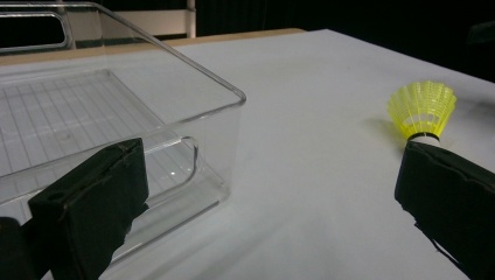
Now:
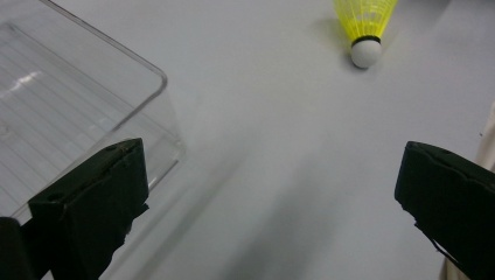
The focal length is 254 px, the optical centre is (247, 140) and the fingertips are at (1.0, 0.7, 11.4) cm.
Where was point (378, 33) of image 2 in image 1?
[437, 132]
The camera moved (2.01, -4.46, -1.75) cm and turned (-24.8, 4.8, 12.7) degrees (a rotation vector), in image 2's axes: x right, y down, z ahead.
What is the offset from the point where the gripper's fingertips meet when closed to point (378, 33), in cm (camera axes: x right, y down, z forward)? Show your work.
In image 1: (437, 132)
Lens distortion: small
With the camera's turn undone = (437, 132) rotated by (24.8, -4.8, -12.7) degrees = (412, -28)
Shift in y = -28 - 33 = -61 px
Pixels from centre = -28 - 140 = -168 px
Depth = (focal length * move down - pixels from centre * move ahead) / shift = (254 * (-4.46) - (-168) * (-1.75)) / (-61) = (-1132.84 - 294) / (-61) = -1426.84 / (-61) = 23.4 cm
Right of the camera = (x - centre x) * depth / focal length = (378 - 247) * 23.4 / 254 = 12.1 cm
Down from the camera = (y - centre y) * depth / focal length = (33 - 140) * 23.4 / 254 = -9.9 cm
Offset = (right, down, depth) - fingertips = (12.1, -9.9, 23.4) - (1.0, 0.7, 11.4) = (11.1, -10.6, 12.0) cm
Between the fingers? no
